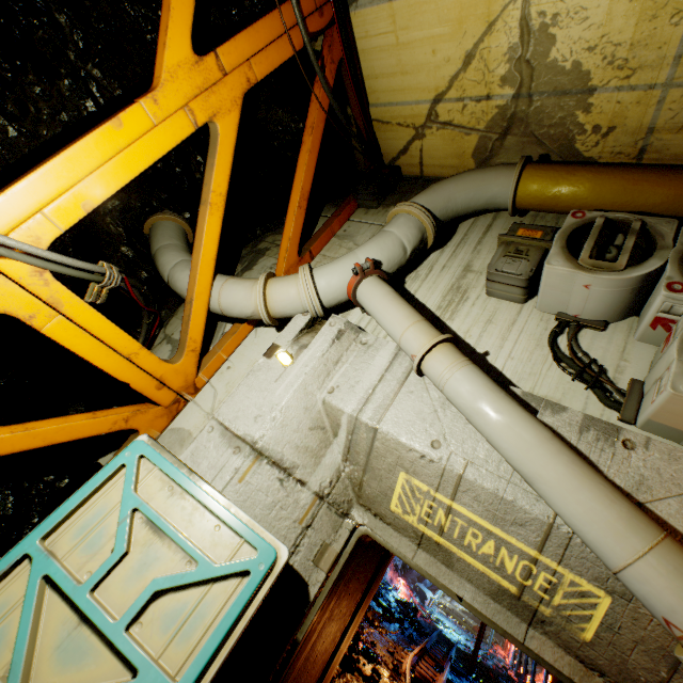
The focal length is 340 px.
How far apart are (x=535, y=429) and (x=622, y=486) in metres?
0.66

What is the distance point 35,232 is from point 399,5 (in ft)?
14.4

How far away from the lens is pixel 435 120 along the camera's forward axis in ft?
15.2

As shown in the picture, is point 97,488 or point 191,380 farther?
point 191,380

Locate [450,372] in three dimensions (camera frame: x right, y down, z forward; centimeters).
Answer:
(88, 25, 273)

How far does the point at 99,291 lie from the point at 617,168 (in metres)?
5.18

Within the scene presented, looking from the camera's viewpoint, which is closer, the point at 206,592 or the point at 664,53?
the point at 206,592

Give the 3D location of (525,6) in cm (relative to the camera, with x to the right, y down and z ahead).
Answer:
(179, -325, 331)

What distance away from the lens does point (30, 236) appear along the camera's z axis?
258 centimetres

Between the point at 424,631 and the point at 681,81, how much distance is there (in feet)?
62.1

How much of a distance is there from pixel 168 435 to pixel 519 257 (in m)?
4.34

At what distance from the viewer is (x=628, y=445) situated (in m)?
2.35

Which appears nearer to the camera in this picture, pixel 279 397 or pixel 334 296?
pixel 279 397

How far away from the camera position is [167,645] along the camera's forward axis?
2.16 m

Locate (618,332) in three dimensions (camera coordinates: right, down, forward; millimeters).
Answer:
(2528, -83, 3117)

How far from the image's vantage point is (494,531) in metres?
2.46

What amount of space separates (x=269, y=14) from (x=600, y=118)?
362 cm

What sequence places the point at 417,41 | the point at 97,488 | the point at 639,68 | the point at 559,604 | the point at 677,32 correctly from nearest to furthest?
the point at 559,604 < the point at 97,488 < the point at 677,32 < the point at 639,68 < the point at 417,41

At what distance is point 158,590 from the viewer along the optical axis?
227 centimetres

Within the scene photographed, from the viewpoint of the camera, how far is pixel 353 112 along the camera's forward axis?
497cm

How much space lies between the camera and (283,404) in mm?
3254

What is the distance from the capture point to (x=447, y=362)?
2.79 m

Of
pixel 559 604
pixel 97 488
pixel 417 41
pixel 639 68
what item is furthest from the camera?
pixel 417 41
